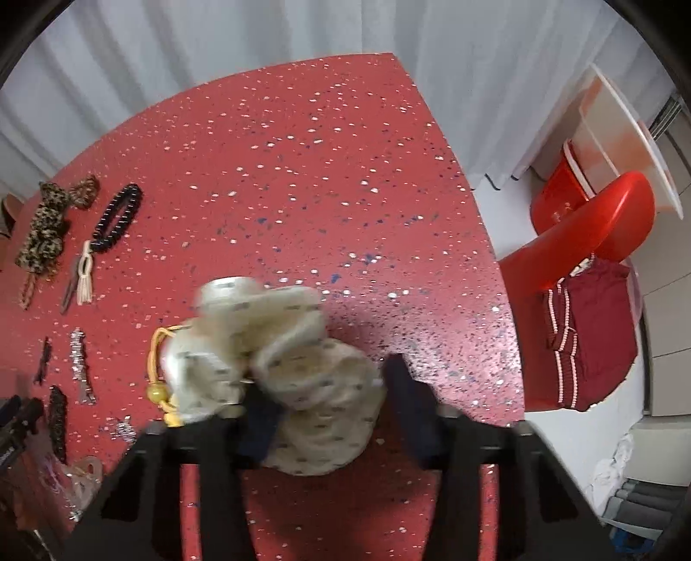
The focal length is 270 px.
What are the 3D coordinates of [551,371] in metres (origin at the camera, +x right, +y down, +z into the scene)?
(0.400, 0.143, 0.363)

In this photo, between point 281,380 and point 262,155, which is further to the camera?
point 262,155

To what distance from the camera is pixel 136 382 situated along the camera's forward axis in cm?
12.6

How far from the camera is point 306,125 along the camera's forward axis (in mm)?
176

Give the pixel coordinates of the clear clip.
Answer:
(84, 475)

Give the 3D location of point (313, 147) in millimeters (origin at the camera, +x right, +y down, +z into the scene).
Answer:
(-18, -106, 168)

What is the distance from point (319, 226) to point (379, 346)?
7.5 cm

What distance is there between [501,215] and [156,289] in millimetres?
995

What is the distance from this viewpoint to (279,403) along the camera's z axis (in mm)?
89

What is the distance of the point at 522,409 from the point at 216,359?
0.502 feet

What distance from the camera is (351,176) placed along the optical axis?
0.159m

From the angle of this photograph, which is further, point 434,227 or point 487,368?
point 434,227

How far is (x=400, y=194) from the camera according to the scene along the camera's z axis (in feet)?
0.506

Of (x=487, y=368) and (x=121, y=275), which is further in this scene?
(x=121, y=275)

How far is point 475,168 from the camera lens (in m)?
0.714

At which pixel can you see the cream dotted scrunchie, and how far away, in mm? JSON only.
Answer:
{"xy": [298, 380], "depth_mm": 89}

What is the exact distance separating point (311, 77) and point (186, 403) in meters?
0.290

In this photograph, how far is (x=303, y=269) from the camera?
0.142m

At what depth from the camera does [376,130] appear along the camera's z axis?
17.3cm
